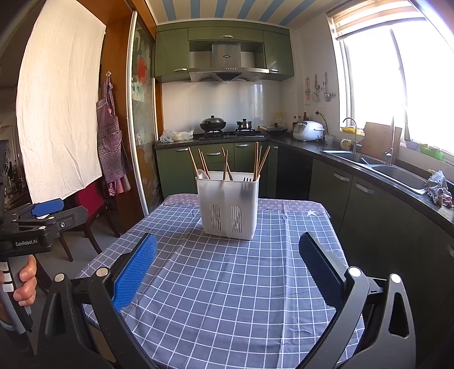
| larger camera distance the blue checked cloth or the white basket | The white basket |
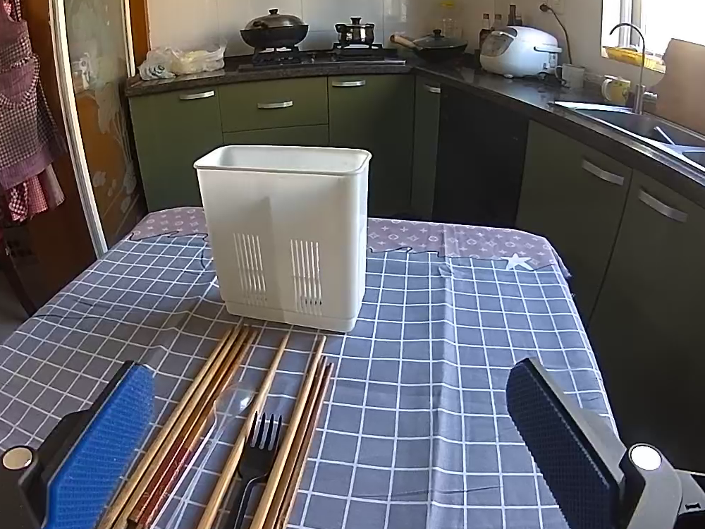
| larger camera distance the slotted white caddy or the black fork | The slotted white caddy |
